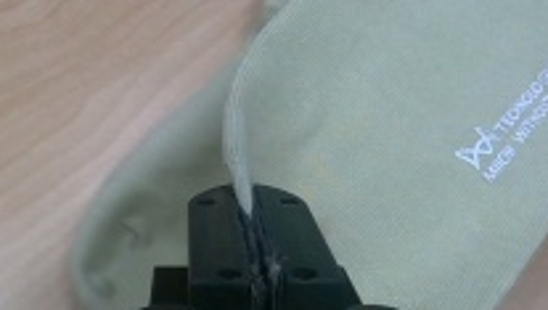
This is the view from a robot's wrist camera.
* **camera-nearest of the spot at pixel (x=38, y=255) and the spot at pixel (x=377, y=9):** spot at pixel (x=377, y=9)
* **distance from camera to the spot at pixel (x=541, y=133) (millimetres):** 125
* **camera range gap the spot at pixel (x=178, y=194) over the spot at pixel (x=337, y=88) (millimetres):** 61
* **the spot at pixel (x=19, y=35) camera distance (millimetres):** 237
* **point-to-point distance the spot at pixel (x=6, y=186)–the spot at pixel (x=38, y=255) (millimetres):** 31
